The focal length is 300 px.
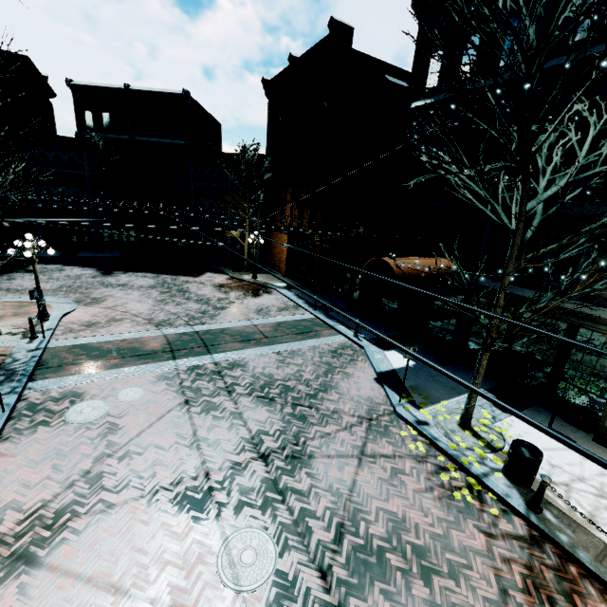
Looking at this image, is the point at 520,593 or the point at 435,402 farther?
the point at 435,402

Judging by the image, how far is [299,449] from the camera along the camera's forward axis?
25.2 feet

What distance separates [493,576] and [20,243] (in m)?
18.1

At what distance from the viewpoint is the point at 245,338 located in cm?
1369

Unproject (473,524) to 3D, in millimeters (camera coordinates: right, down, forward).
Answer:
(3458, 4498, 6164)

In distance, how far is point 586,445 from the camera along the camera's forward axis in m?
8.54

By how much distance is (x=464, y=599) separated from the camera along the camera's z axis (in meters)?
4.93

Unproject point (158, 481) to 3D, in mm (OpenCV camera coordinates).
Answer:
(-3098, 3809, 6500)

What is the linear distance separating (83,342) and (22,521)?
780cm

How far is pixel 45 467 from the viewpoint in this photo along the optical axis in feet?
21.6

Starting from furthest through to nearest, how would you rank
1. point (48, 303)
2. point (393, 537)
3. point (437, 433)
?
point (48, 303)
point (437, 433)
point (393, 537)

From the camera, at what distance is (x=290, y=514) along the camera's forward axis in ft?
19.8

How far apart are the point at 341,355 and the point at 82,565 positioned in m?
9.75

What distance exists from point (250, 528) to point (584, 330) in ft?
34.6

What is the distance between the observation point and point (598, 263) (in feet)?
28.1

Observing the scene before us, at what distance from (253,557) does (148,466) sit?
125 inches

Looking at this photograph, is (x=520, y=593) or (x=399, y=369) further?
(x=399, y=369)

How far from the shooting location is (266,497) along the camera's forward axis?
6355 millimetres

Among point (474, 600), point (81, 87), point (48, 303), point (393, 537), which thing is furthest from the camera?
point (81, 87)

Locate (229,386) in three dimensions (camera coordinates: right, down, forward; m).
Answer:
(-2.43, 2.75, 10.04)

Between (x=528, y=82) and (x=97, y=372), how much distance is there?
43.3 feet

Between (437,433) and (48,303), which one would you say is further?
(48,303)

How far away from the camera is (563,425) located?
9320 millimetres
